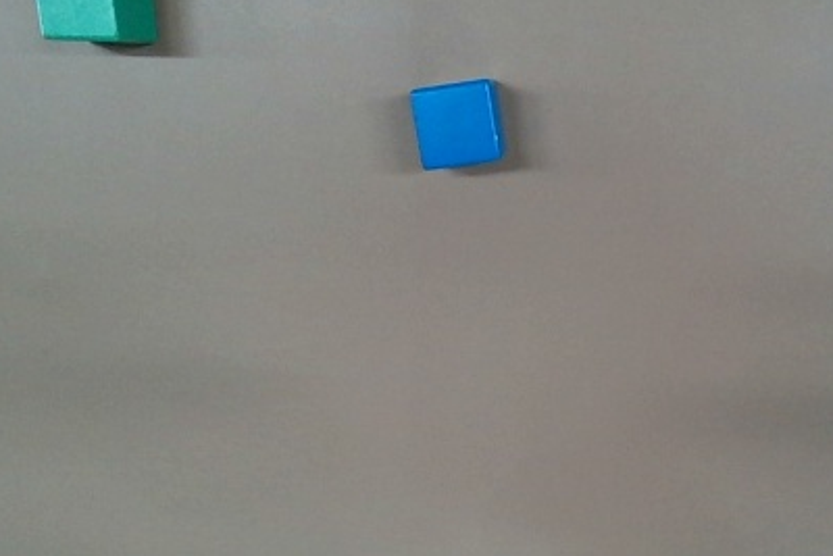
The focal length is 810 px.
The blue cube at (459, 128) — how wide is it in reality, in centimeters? Maybe 5.2 centimeters.
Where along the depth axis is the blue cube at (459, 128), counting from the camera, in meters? The camera is 0.499 meters from the blue cube at (459, 128).
